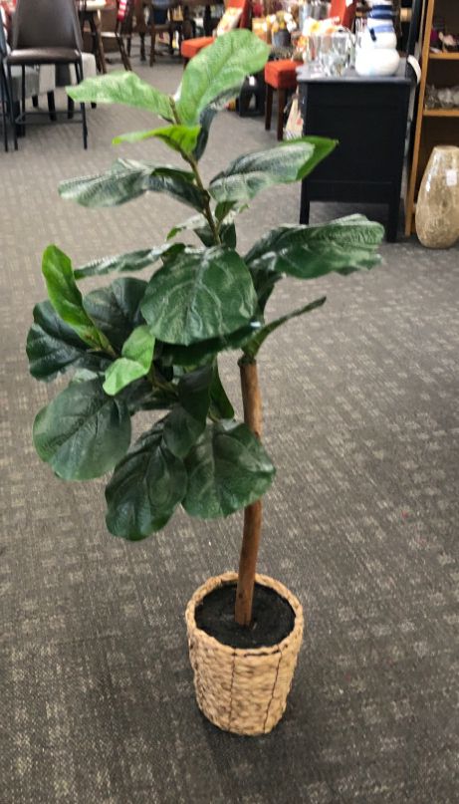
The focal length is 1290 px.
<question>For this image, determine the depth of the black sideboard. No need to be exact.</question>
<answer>4.9 metres.</answer>
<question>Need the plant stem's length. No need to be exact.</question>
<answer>0.5 metres.</answer>
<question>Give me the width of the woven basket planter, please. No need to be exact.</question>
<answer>0.2 metres.</answer>
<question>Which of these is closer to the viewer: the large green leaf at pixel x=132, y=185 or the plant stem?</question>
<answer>The large green leaf.</answer>
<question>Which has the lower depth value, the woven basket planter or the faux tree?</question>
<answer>The faux tree.</answer>
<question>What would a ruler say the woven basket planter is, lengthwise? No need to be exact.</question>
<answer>0.3 metres.</answer>
